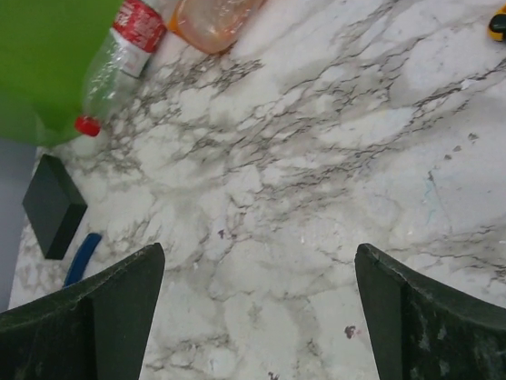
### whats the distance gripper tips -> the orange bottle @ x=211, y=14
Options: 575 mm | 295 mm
295 mm

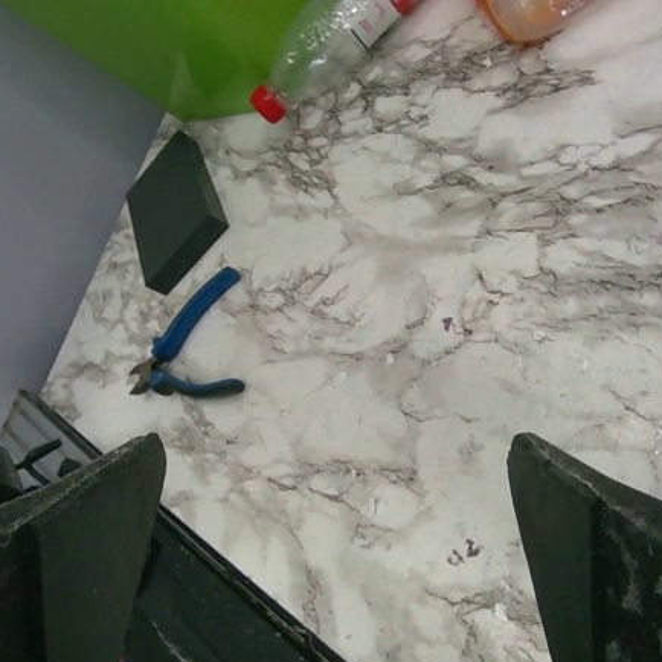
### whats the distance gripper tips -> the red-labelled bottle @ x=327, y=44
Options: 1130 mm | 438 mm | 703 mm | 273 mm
438 mm

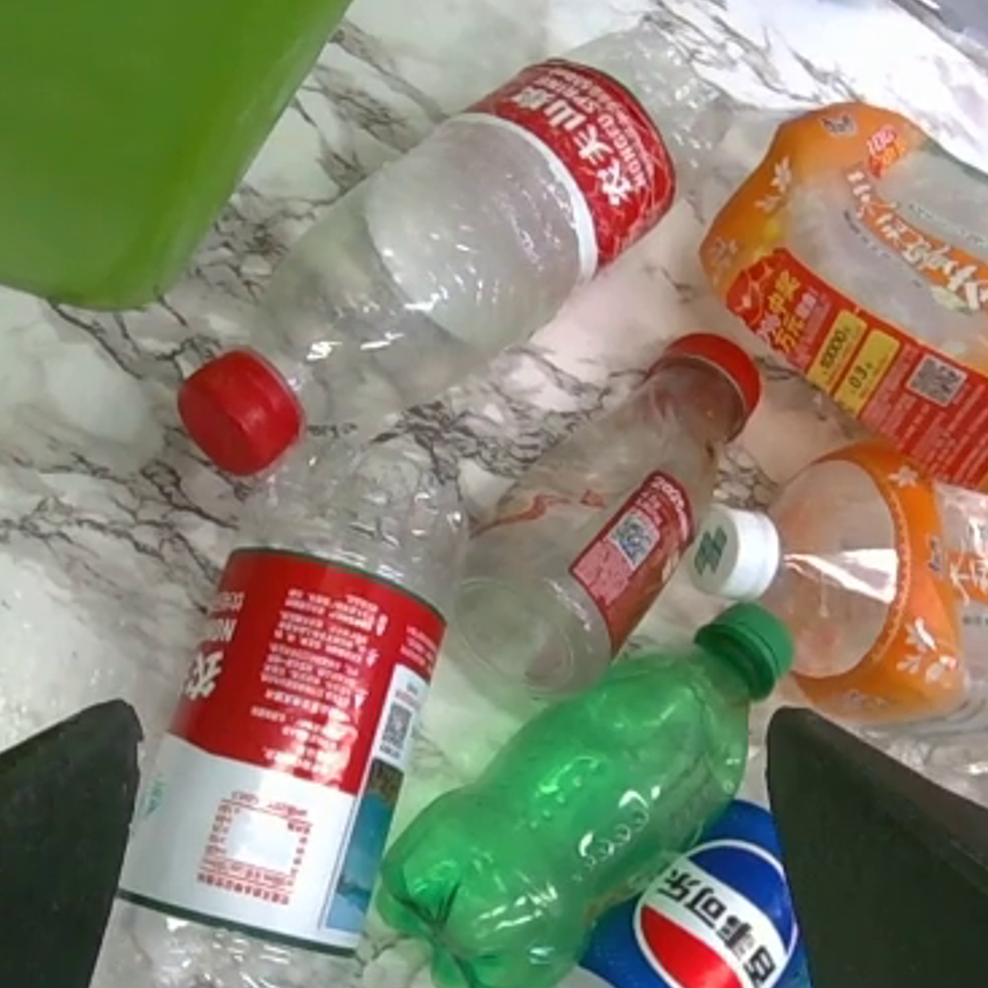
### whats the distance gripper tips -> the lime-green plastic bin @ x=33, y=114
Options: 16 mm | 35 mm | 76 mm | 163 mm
163 mm

